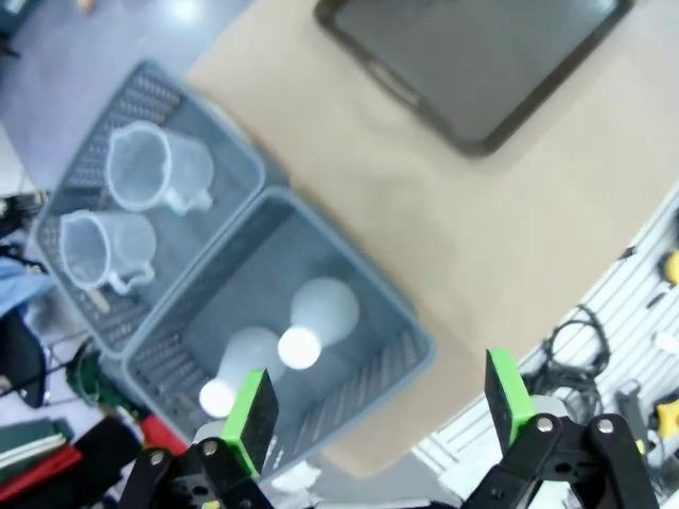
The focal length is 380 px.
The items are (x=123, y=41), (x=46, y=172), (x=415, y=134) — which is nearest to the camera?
(x=415, y=134)

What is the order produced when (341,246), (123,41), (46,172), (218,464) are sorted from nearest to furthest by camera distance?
(218,464)
(341,246)
(123,41)
(46,172)

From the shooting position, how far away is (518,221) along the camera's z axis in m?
0.436

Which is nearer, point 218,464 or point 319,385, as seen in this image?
point 218,464

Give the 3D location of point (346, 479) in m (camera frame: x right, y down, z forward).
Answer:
(0.017, 0.962, 1.505)

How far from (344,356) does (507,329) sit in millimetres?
213

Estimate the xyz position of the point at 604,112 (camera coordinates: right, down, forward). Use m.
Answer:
(0.343, -0.194, 0.397)

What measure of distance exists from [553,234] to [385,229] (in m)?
0.213

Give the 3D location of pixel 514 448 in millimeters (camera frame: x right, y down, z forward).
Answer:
(41, 45, 78)

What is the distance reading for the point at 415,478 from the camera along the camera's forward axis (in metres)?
1.450

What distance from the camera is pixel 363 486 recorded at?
4.915ft

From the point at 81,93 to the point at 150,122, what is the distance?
63.10 inches

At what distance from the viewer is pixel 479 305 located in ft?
1.501

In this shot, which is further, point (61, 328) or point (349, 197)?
point (61, 328)

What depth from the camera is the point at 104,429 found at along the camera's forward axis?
3.956 ft

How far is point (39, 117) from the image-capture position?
5.057ft

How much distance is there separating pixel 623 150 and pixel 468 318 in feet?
1.025

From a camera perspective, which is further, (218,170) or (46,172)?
(46,172)

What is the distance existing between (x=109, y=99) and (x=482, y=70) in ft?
1.448

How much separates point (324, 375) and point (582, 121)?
477 millimetres

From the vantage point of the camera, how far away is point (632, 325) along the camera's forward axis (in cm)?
55.0

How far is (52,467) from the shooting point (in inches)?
32.76

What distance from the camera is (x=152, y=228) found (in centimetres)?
49.8
